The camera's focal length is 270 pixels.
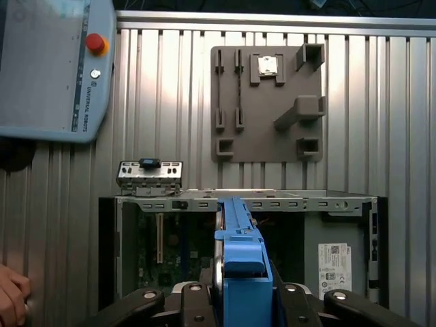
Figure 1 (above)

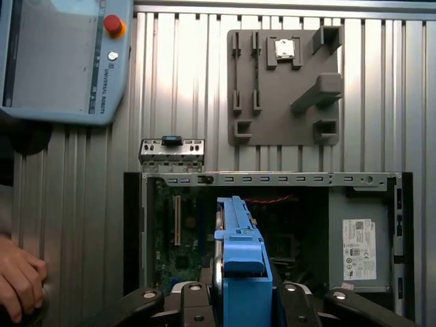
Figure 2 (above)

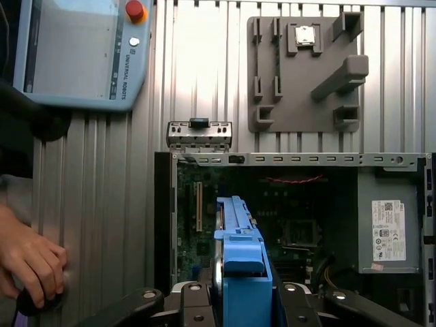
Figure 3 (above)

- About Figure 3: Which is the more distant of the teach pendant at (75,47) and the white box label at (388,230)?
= teach pendant
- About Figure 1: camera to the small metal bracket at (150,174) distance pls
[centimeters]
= 37.0
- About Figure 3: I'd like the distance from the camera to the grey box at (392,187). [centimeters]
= 34.5
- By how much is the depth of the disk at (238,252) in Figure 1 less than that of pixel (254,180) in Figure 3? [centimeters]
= 37.0
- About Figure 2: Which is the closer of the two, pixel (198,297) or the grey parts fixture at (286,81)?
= pixel (198,297)
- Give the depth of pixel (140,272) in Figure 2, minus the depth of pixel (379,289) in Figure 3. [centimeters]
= -13.2
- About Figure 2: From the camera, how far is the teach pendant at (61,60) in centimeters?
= 47.5
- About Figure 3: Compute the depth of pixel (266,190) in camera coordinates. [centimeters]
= 48.2
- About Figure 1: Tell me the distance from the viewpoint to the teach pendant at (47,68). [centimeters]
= 47.4
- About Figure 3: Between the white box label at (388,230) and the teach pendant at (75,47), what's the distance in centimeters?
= 57.1
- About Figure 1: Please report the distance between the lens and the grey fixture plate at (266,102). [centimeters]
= 50.2
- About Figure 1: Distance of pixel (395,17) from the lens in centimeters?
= 136.8
